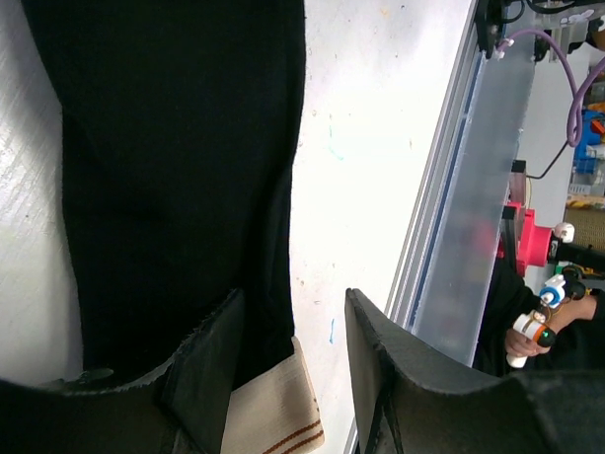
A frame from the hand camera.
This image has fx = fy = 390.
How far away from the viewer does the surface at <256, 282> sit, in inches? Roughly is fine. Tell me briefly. Its depth is about 6 inches.
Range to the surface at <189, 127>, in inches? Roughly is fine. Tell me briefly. Depth: 5 inches.
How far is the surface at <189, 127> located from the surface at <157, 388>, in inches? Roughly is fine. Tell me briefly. I'd say 3 inches.
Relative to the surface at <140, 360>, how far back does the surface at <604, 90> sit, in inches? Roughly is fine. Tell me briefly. By about 89 inches.
